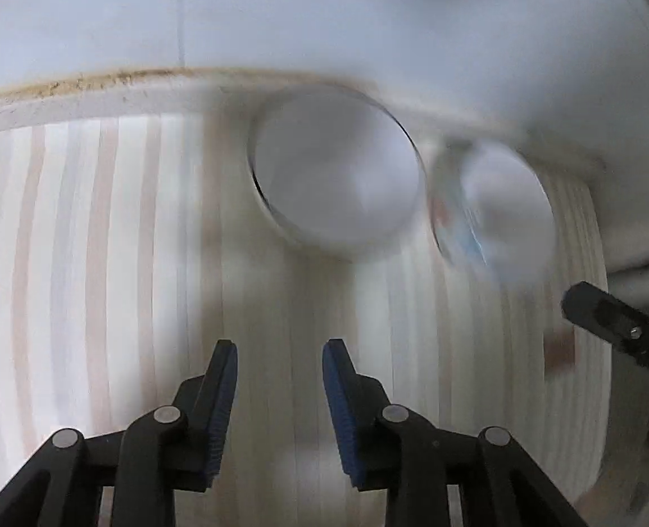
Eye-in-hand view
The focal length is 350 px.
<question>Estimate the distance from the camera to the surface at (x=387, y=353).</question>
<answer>roughly 10.0 inches</answer>
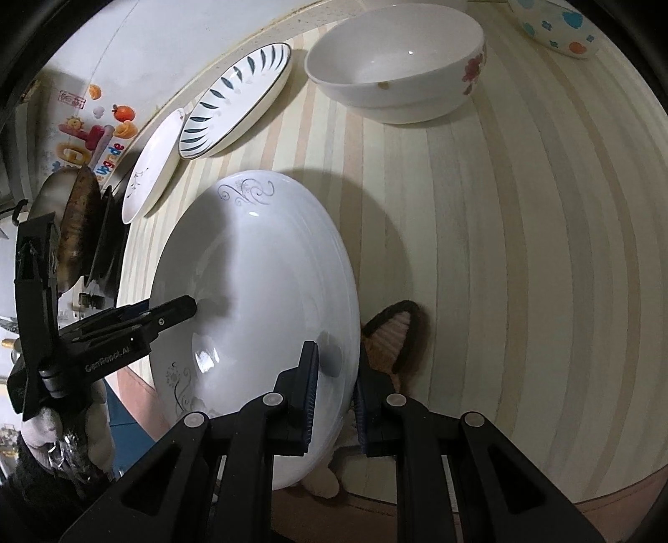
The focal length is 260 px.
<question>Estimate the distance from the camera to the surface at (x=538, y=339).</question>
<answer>roughly 3.5 inches</answer>
